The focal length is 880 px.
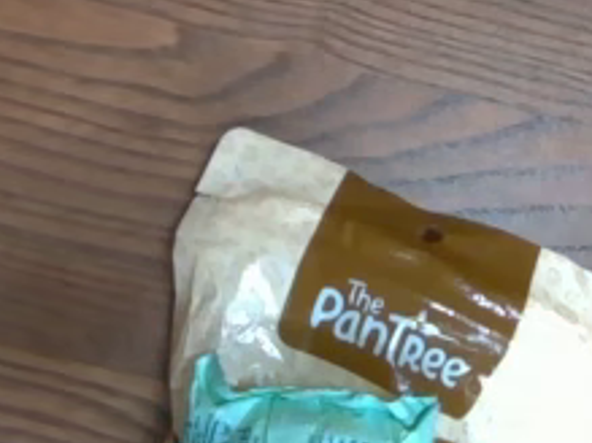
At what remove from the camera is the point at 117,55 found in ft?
1.014

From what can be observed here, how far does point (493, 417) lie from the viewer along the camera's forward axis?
269 millimetres

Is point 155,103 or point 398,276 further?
point 155,103

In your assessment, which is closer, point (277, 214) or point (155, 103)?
point (277, 214)

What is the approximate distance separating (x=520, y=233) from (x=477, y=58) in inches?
2.54

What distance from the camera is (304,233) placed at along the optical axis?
276mm

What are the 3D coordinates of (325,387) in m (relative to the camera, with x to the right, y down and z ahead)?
(0.009, 0.051, 0.267)

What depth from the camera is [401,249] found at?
0.274 meters

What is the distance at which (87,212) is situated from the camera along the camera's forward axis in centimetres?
30.4

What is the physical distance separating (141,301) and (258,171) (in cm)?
6.0

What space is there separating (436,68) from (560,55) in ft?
0.150

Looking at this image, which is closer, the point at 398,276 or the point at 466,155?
the point at 398,276

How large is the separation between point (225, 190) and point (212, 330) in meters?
0.047

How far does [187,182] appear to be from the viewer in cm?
30.6

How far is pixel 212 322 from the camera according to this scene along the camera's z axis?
27.3cm

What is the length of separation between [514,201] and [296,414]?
0.385 feet

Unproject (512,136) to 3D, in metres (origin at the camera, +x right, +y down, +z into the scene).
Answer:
(0.077, -0.030, 0.311)

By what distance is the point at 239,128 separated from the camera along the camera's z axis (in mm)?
300

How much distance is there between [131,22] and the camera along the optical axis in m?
0.310

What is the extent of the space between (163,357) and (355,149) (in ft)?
0.321

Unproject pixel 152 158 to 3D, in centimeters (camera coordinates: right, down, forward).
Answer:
(-4.9, -2.2, 30.6)
